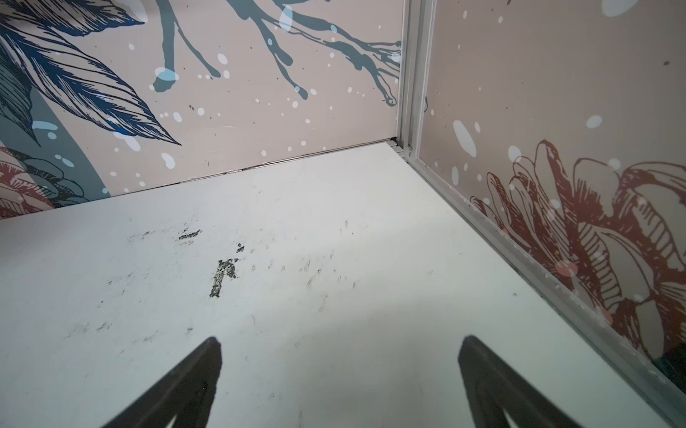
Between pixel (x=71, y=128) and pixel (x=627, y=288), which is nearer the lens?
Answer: pixel (x=627, y=288)
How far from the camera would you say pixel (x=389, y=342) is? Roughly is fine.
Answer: around 19 centimeters
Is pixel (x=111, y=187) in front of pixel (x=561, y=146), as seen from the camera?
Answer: no
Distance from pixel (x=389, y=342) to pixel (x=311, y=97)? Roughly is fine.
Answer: around 39 centimeters
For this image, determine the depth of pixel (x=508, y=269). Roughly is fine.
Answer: around 24 centimeters
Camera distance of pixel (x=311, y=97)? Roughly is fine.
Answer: around 44 centimeters
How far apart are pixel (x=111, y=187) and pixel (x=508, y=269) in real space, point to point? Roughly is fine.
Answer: around 61 centimeters
